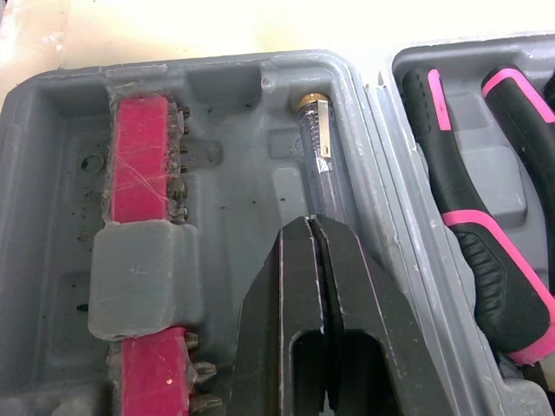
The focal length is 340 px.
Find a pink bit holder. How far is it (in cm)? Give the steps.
Pixel: (143, 160)
Opposite edges: (112, 157), (169, 160)
Apparent size = √((169 − 112)² + (160 − 157)²) = 57 px
Real size ≈ 1.7 cm
Depth = focal length × real size ÷ apparent size = 340 × 1.7 ÷ 57 = 10.1 cm
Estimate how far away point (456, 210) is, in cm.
10.1
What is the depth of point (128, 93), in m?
0.115
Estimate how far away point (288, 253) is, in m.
0.075
